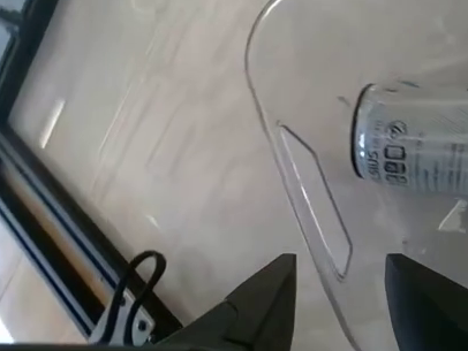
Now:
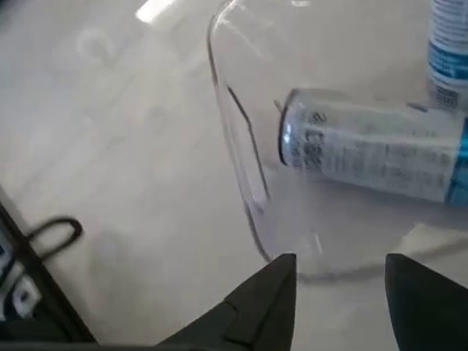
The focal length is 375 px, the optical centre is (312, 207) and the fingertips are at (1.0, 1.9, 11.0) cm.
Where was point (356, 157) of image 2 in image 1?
[451, 168]
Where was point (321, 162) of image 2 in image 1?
[405, 179]
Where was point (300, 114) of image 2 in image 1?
[372, 122]
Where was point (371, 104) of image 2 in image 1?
[463, 97]
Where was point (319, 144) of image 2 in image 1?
[401, 159]
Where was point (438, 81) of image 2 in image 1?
out of view
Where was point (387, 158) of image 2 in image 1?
out of view
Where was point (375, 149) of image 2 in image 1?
out of view
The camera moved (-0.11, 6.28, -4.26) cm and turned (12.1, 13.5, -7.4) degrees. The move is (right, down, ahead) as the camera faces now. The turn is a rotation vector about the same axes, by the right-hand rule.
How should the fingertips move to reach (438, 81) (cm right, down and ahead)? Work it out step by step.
In image 1: out of view, so can't triangulate
Estimated depth ≈ 22.7 cm
Right of the camera = (x - centre x) * depth / focal length = (438 - 312) * 22.7 / 375 = 7.6 cm
Down from the camera = (y - centre y) * depth / focal length = (81 - 207) * 22.7 / 375 = -7.6 cm
Offset = (right, down, depth) - fingertips = (7.6, -7.6, 22.7) - (1.0, 1.9, 11.0) = (6.6, -9.5, 11.7) cm
Would the fingertips close on that exact spot? no
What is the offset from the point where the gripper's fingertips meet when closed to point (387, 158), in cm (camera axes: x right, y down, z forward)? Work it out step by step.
In image 1: out of view, so can't triangulate
Estimated depth ≈ 21.9 cm
Right of the camera = (x - centre x) * depth / focal length = (387 - 312) * 21.9 / 375 = 4.4 cm
Down from the camera = (y - centre y) * depth / focal length = (158 - 207) * 21.9 / 375 = -2.9 cm
Offset = (right, down, depth) - fingertips = (4.4, -2.9, 21.9) - (1.0, 1.9, 11.0) = (3.4, -4.8, 10.9) cm
Would the fingertips close on that exact spot? no
